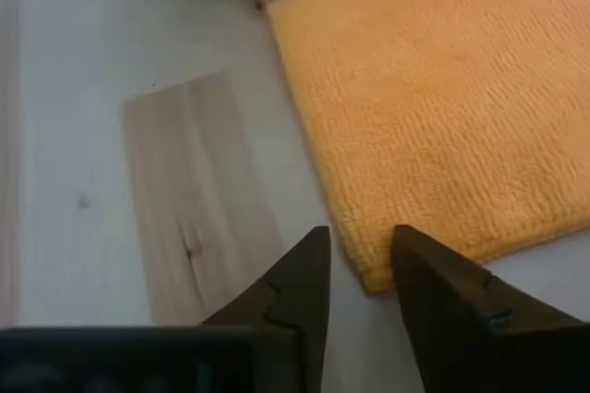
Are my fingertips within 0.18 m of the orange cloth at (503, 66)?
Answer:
Yes.
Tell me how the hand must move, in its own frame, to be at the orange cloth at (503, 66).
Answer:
Right by 0.047 m, up by 0.042 m, forward by 0.036 m.
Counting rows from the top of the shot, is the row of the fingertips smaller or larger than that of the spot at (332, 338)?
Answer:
Smaller.
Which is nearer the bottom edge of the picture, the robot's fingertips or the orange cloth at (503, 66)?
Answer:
The robot's fingertips.
